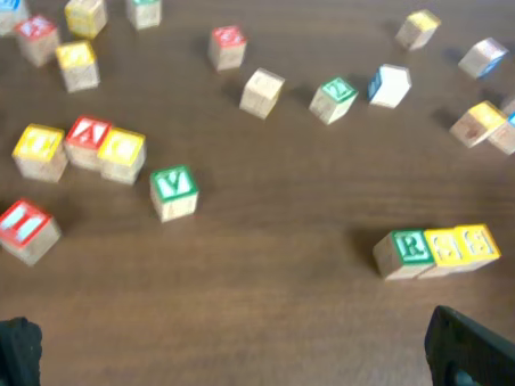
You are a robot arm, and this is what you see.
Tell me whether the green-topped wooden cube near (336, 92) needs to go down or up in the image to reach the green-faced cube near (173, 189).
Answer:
down
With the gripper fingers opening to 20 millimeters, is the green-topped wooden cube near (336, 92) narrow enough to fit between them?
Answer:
no
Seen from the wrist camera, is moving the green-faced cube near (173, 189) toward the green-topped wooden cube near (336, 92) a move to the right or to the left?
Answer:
right
